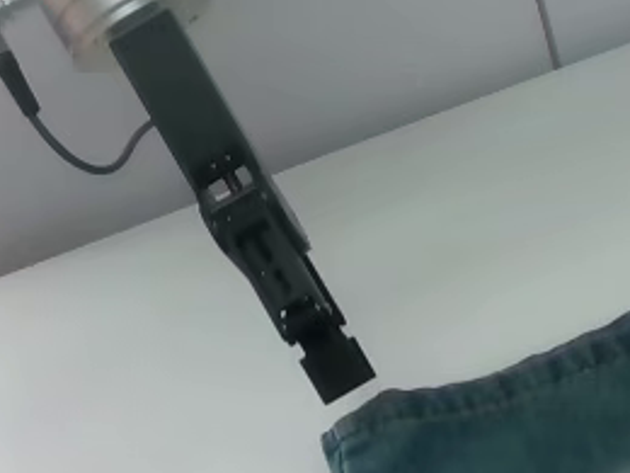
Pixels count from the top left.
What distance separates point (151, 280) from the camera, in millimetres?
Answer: approximately 764 millimetres
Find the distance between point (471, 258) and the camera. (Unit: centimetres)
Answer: approximately 66.1 centimetres
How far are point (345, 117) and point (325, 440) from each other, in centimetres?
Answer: approximately 33.1 centimetres
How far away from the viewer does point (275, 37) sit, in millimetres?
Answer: approximately 818 millimetres
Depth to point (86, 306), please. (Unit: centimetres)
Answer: approximately 76.3 centimetres
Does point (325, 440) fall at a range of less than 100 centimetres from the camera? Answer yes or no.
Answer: yes
